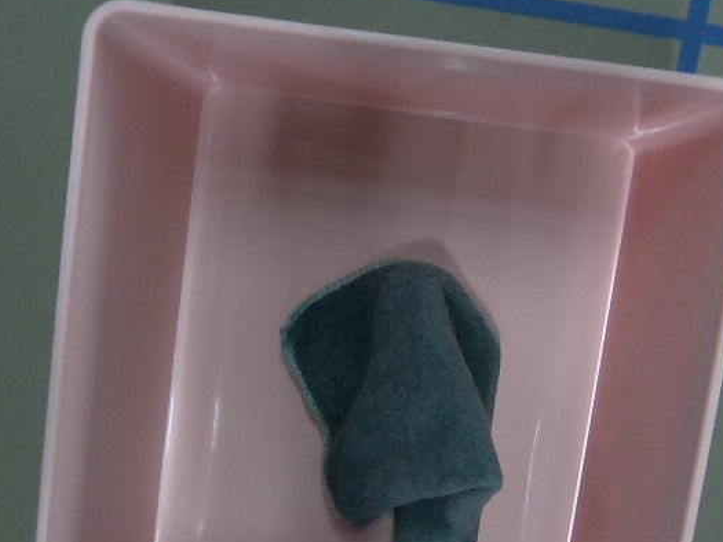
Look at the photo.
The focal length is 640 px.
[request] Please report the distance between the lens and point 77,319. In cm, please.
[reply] ~25.1cm
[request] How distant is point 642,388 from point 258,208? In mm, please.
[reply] ~208mm
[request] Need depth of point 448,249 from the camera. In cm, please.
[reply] ~33.2cm
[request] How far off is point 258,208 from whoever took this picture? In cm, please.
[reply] ~33.6cm
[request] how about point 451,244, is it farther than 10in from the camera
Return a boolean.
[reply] True
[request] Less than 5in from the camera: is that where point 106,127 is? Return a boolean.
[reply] False
